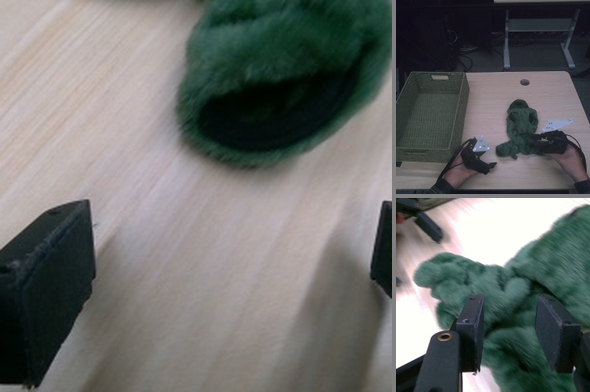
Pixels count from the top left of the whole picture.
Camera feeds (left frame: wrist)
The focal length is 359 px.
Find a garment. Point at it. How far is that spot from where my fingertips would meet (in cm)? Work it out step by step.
Where the fingertips would meet: at (233, 221), depth ≈ 11.4 cm
Garment: at (282, 81), depth ≈ 10.8 cm
Forward = object depth - fingertip depth = 10.8 - 11.4 = -0.6 cm
Right of the fingertips ≈ 1.5 cm
Down from the fingertips ≈ -4.3 cm
Straight-line distance = √(forward² + right² + down²) = √((-0.6)² + 1.5² + (-4.3)²) = 4.6 cm
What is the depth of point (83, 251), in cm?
8.2
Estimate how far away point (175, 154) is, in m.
0.121
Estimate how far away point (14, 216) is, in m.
0.111
